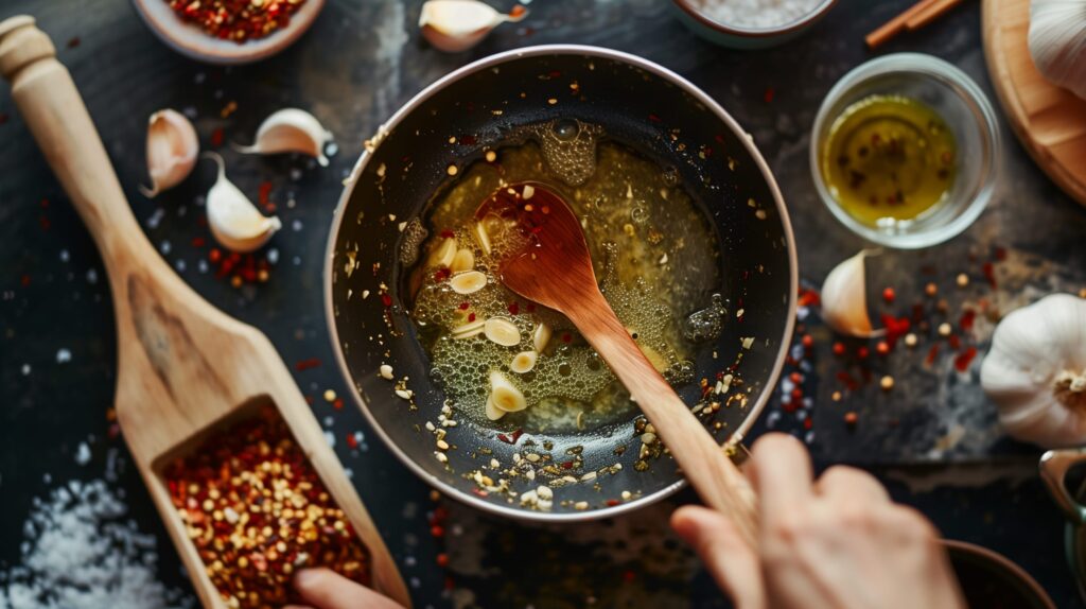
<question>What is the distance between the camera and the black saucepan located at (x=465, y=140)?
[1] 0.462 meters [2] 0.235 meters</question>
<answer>[1] 0.462 meters</answer>
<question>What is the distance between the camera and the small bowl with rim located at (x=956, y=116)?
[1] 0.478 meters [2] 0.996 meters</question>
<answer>[1] 0.478 meters</answer>
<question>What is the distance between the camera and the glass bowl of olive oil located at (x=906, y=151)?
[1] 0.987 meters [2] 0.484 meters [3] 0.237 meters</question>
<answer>[2] 0.484 meters</answer>
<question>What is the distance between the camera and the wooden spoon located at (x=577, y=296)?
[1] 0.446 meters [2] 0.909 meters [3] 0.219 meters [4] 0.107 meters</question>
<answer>[1] 0.446 meters</answer>
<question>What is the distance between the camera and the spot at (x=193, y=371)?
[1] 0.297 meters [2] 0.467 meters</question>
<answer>[2] 0.467 meters</answer>
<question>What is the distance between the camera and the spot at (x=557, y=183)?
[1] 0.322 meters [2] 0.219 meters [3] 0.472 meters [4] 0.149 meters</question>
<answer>[3] 0.472 meters</answer>
